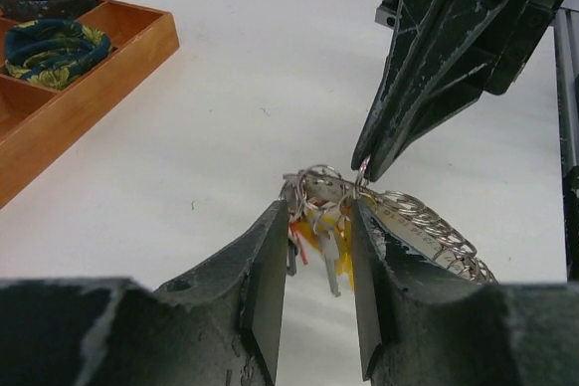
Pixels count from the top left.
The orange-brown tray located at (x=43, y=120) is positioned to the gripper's left.
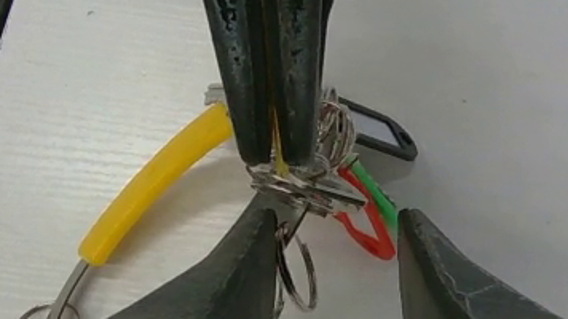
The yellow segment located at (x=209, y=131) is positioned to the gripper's left.
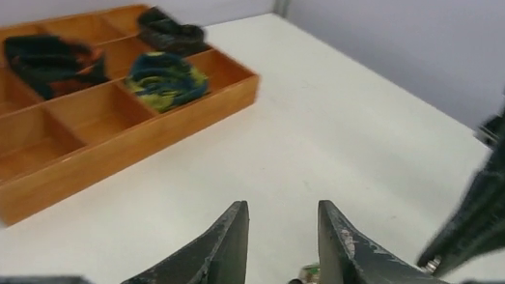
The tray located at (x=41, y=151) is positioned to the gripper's left.
